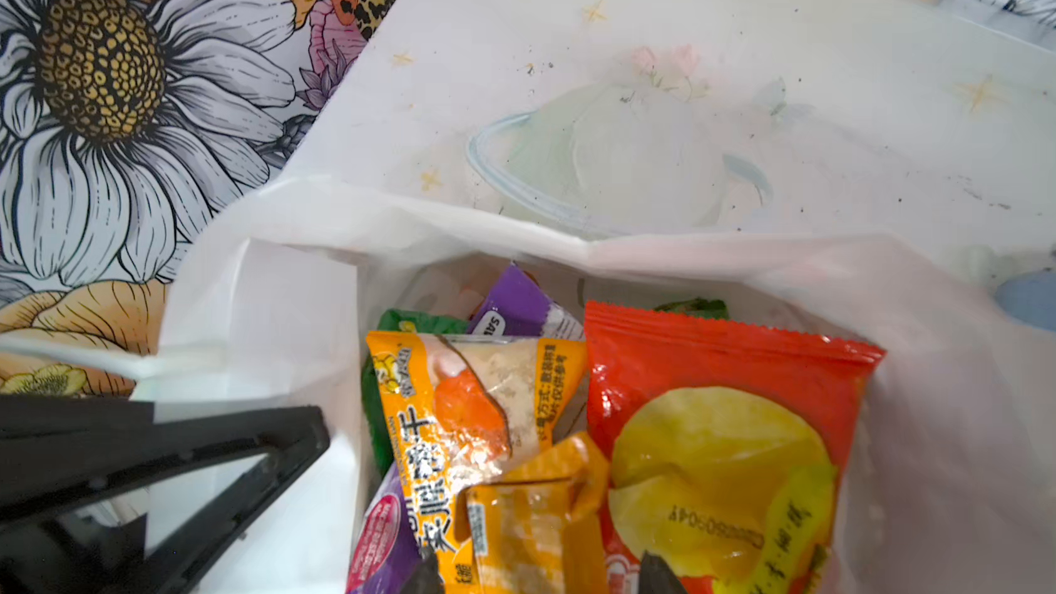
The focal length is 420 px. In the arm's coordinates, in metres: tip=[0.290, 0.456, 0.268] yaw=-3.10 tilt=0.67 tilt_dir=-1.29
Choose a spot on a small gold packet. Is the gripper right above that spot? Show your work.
Small gold packet: at (536, 547)
Going straight down, the gripper lands at: (546, 559)
Error right in the image ≈ -0.003 m
Error up in the image ≈ 0.003 m
Image right, in the arm's axes = (cos(yaw), sin(yaw)) = (cos(-3.10), sin(-3.10)) = (-0.999, -0.042)
Image up, in the arm's axes = (-sin(yaw), cos(yaw)) = (0.042, -0.999)
Move = error right × image right + error up × image up = -0.003 × (-0.999, -0.042) + 0.003 × (0.042, -0.999) = (0.003, -0.003) m
Target = tip + move = (0.290, 0.456) + (0.003, -0.003) = (0.293, 0.453) m
Length of the move = √(0.003² + (-0.003)²) = 0.004 m
Lined up (within 0.02 m)? 0.004 < 0.02, so yes
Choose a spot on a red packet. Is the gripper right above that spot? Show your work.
Red packet: at (724, 372)
Going straight down, the gripper lands at: (546, 559)
Error right in the image ≈ 0.048 m
Error up in the image ≈ 0.045 m
Image right, in the arm's axes = (cos(yaw), sin(yaw)) = (cos(-3.10), sin(-3.10)) = (-0.999, -0.042)
Image up, in the arm's axes = (-sin(yaw), cos(yaw)) = (0.042, -0.999)
Move = error right × image right + error up × image up = 0.048 × (-0.999, -0.042) + 0.045 × (0.042, -0.999) = (-0.046, -0.047) m
Target = tip + move = (0.290, 0.456) + (-0.046, -0.047) = (0.244, 0.409) m
Length of the move = √((-0.046)² + (-0.047)²) = 0.066 m
Lined up (within 0.02 m)? 0.066 ≥ 0.02, so no
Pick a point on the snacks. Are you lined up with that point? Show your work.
Snacks: at (600, 463)
Going straight down, the gripper lands at: (546, 559)
Error right in the image ≈ 0.015 m
Error up in the image ≈ 0.022 m
Image right, in the arm's axes = (cos(yaw), sin(yaw)) = (cos(-3.10), sin(-3.10)) = (-0.999, -0.042)
Image up, in the arm's axes = (-sin(yaw), cos(yaw)) = (0.042, -0.999)
Move = error right × image right + error up × image up = 0.015 × (-0.999, -0.042) + 0.022 × (0.042, -0.999) = (-0.014, -0.023) m
Target = tip + move = (0.290, 0.456) + (-0.014, -0.023) = (0.276, 0.433) m
Length of the move = √((-0.014)² + (-0.023)²) = 0.027 m
Lined up (within 0.02 m)? 0.027 ≥ 0.02, so no
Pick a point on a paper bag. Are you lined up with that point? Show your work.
Paper bag: at (262, 333)
Going straight down, the gripper lands at: (546, 559)
Error right in the image ≈ -0.075 m
Error up in the image ≈ 0.056 m
Image right, in the arm's axes = (cos(yaw), sin(yaw)) = (cos(-3.10), sin(-3.10)) = (-0.999, -0.042)
Image up, in the arm's axes = (-sin(yaw), cos(yaw)) = (0.042, -0.999)
Move = error right × image right + error up × image up = -0.075 × (-0.999, -0.042) + 0.056 × (0.042, -0.999) = (0.077, -0.053) m
Target = tip + move = (0.290, 0.456) + (0.077, -0.053) = (0.367, 0.403) m
Length of the move = √(0.077² + (-0.053)²) = 0.093 m
Lined up (within 0.02 m)? 0.093 ≥ 0.02, so no
